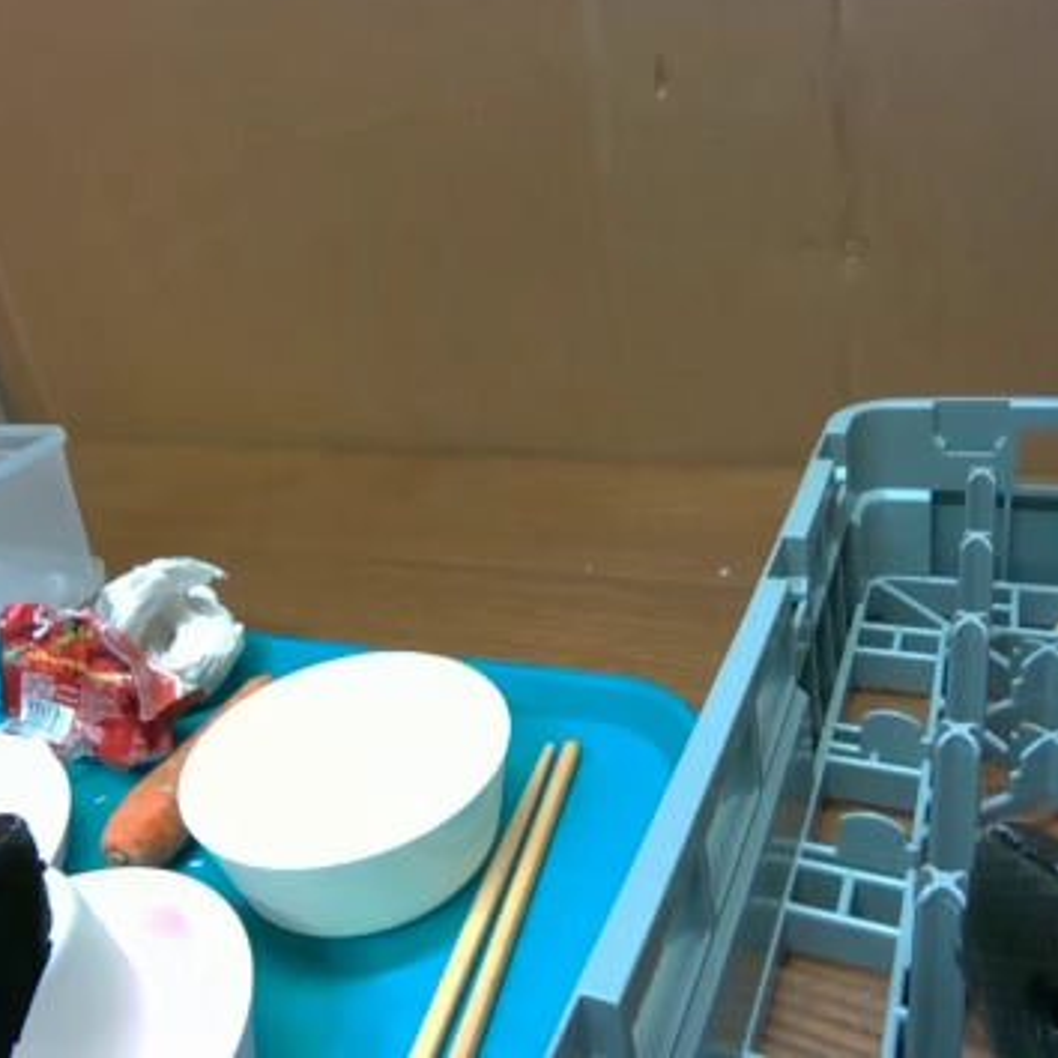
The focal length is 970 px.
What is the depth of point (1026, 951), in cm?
8.5
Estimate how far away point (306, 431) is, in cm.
81.5
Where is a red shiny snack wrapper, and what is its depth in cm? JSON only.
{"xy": [88, 700], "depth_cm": 45.5}
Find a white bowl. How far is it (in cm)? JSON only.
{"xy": [342, 784], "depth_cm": 34.4}
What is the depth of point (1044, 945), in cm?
8.2
